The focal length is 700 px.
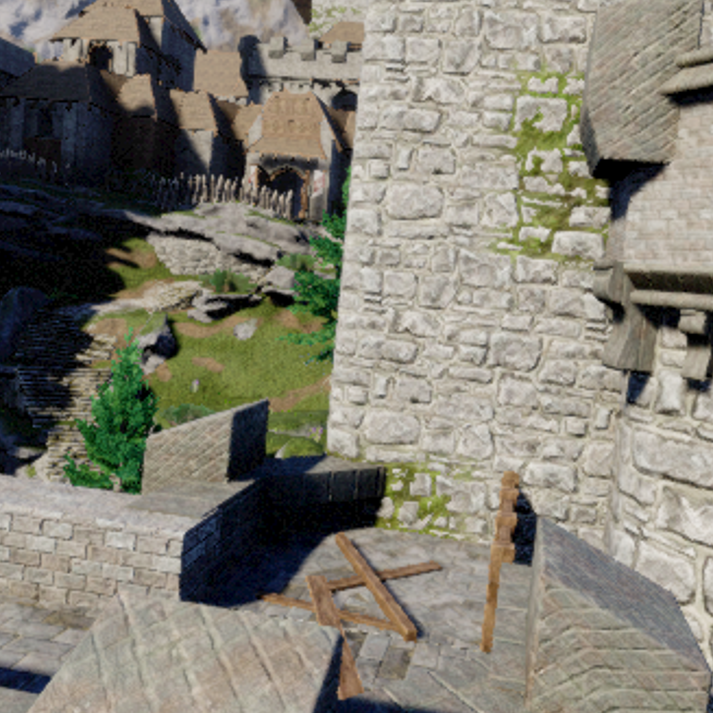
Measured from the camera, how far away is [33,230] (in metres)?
42.1

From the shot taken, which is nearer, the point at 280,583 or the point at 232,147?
the point at 280,583

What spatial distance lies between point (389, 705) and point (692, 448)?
5323mm

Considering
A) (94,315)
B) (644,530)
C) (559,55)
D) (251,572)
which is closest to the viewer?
(644,530)

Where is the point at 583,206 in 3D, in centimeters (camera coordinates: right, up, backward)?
(349, 230, -1027)

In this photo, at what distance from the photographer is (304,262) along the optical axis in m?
38.3

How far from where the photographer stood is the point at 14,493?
348 inches

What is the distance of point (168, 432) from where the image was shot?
32.5 feet

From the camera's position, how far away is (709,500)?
26.4 feet

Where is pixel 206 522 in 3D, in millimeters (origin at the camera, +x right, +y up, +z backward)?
(-1707, -1938, -8461)

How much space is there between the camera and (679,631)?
16.5 ft

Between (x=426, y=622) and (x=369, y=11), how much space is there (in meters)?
9.08

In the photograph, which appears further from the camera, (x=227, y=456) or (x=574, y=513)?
(x=574, y=513)

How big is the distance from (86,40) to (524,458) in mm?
55712

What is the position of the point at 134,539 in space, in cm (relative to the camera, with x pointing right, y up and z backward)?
(-240, -202, -807)

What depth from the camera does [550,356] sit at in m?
10.6

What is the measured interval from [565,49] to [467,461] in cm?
651

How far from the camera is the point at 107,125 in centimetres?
5084

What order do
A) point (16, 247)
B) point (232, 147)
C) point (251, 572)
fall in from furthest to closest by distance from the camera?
point (232, 147) > point (16, 247) > point (251, 572)

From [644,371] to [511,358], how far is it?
7.73 feet

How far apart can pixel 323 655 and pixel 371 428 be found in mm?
7667

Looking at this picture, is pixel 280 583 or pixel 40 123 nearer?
pixel 280 583

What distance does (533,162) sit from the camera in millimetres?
10413
